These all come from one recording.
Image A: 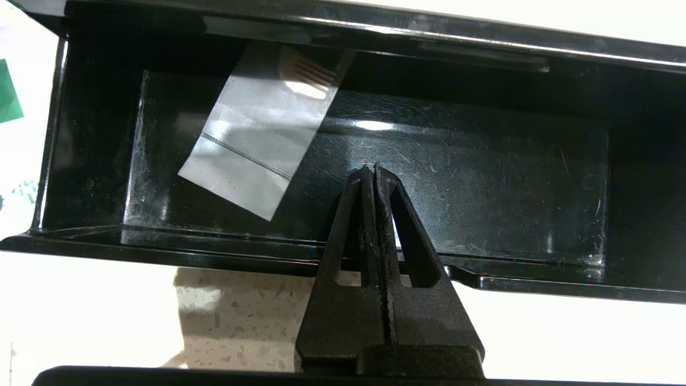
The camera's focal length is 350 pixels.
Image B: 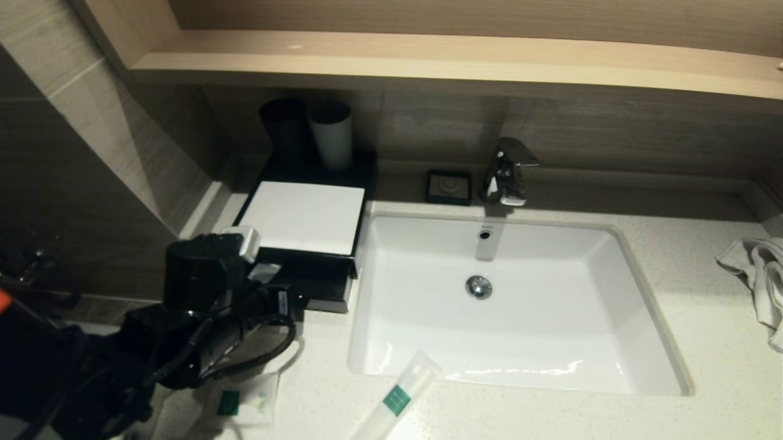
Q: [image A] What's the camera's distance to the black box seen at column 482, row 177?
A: 15.0 cm, roughly.
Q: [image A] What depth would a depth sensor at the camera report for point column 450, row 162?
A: About 14.9 cm from the camera.
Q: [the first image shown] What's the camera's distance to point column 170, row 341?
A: Looks like 13.6 cm.
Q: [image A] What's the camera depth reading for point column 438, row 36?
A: 9.2 cm.
